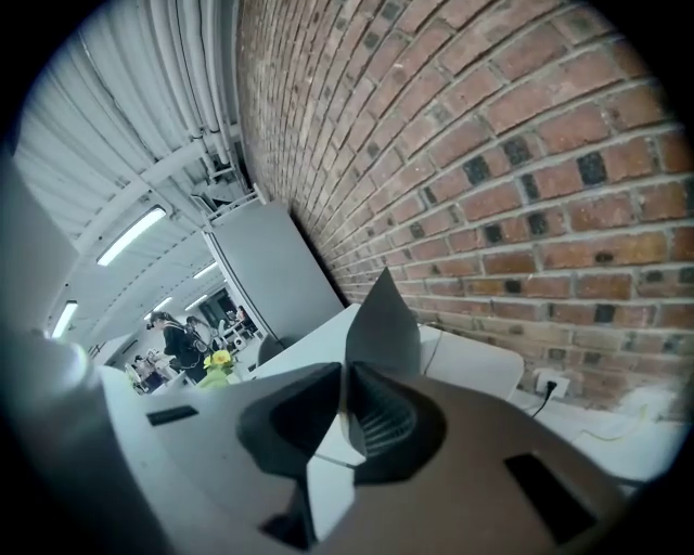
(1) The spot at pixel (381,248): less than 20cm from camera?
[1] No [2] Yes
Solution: 1
